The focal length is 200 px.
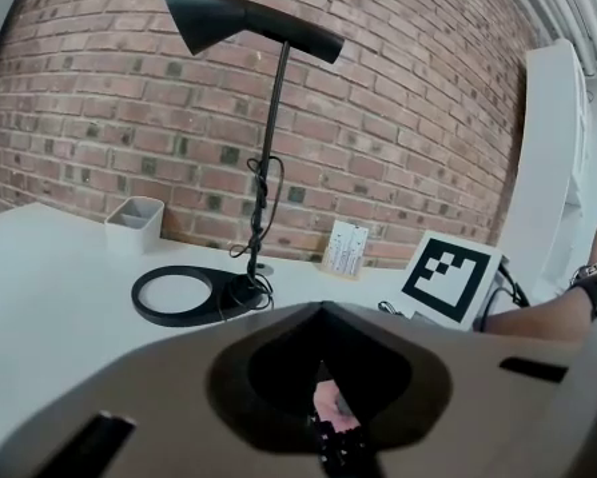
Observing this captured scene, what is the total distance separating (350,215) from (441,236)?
0.422 metres

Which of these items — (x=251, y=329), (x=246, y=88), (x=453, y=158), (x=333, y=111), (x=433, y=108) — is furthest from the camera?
(x=453, y=158)

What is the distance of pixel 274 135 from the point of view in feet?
1.429

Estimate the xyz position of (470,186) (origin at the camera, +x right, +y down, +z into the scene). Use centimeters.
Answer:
(67.8, -18.8, 61.2)

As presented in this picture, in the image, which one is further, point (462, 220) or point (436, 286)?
point (462, 220)

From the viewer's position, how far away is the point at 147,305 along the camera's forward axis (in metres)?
0.270

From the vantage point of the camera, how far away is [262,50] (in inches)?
13.67

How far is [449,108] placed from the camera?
0.477 m

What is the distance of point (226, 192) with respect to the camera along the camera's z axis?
0.467 m

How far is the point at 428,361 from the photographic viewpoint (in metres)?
0.052

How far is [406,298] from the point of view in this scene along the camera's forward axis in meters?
0.139

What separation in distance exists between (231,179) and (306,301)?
32.0cm

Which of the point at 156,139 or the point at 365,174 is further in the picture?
the point at 365,174

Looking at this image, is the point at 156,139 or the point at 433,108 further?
the point at 433,108

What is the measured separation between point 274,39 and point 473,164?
81.0 centimetres

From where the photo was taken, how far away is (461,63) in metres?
0.414

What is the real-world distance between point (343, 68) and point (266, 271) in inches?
21.26

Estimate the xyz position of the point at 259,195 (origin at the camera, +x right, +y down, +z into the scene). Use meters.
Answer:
(-0.058, -0.063, 0.292)

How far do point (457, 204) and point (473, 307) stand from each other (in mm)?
744

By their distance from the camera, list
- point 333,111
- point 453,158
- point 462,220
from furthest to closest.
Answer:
point 462,220, point 453,158, point 333,111

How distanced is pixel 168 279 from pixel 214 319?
0.129m

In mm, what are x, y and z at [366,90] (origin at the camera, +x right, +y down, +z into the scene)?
(176, -391, 423)

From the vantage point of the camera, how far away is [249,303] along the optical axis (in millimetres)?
318
